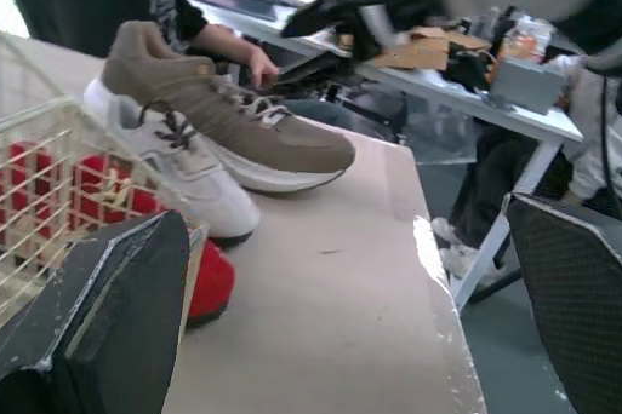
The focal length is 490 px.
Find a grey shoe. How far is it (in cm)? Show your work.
Position in the image: (270, 150)
Opposite edges: (111, 53), (329, 181)
Size in pixels = √((329 − 111)² + (181 − 53)²) = 253 px
Real size ≈ 23.4 cm
Distance from the camera = focal length × real size / size in pixels = 490 × 23.4 / 253 = 45.3 cm
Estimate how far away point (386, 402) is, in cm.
28.8
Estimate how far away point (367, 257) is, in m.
0.419
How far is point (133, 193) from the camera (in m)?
0.305
